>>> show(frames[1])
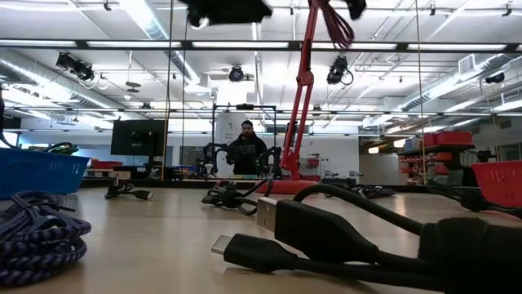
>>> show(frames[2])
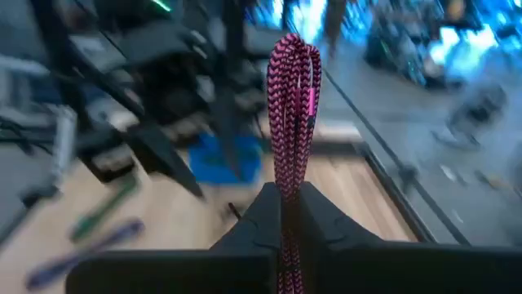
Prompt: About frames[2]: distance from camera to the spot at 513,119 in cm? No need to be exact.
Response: 332 cm

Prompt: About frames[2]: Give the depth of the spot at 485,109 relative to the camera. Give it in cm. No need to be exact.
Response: 253 cm

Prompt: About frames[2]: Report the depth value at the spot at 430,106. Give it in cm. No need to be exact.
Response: 348 cm

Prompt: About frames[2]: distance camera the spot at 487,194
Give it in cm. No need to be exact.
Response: 205 cm

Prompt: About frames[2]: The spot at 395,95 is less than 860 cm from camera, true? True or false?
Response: true

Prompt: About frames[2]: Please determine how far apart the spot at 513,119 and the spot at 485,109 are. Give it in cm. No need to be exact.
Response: 130 cm

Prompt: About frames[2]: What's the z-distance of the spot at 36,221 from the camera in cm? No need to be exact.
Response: 46 cm

